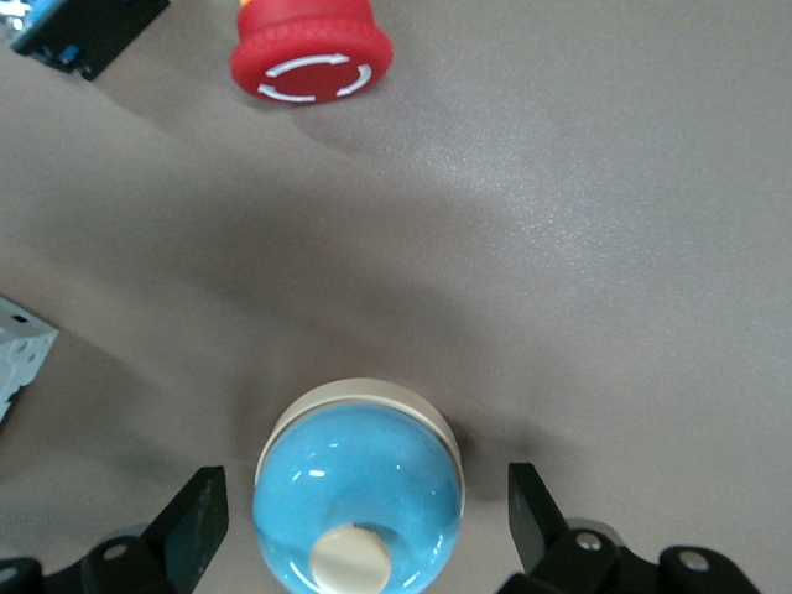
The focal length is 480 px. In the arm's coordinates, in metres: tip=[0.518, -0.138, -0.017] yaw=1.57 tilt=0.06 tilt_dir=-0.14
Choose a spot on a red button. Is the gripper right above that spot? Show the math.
Red button: at (303, 50)
Going straight down, the gripper lands at: (367, 473)
Error right in the image ≈ -0.008 m
Error up in the image ≈ 0.121 m
Image right, in the arm's axes = (cos(yaw), sin(yaw)) = (cos(1.57), sin(1.57)) = (0.001, 1.000)
Image up, in the arm's axes = (-sin(yaw), cos(yaw)) = (-1.000, 0.001)
Move = error right × image right + error up × image up = -0.008 × (0.001, 1.000) + 0.121 × (-1.000, 0.001) = (-0.121, -0.008) m
Goal = tip + move = (0.518, -0.138) + (-0.121, -0.008) = (0.397, -0.146) m
Distance to move = √((-0.121)² + (-0.008)²) = 0.121 m
Lined up (within 0.02 m)? 0.121 ≥ 0.02, so no
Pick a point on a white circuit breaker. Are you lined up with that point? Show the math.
White circuit breaker: at (26, 337)
Going straight down, the gripper lands at: (367, 473)
Error right in the image ≈ -0.093 m
Error up in the image ≈ 0.054 m
Image right, in the arm's axes = (cos(yaw), sin(yaw)) = (cos(1.57), sin(1.57)) = (0.001, 1.000)
Image up, in the arm's axes = (-sin(yaw), cos(yaw)) = (-1.000, 0.001)
Move = error right × image right + error up × image up = -0.093 × (0.001, 1.000) + 0.054 × (-1.000, 0.001) = (-0.054, -0.093) m
Goal = tip + move = (0.518, -0.138) + (-0.054, -0.093) = (0.464, -0.231) m
Distance to move = √((-0.054)² + (-0.093)²) = 0.108 m
Lined up (within 0.02 m)? 0.108 ≥ 0.02, so no
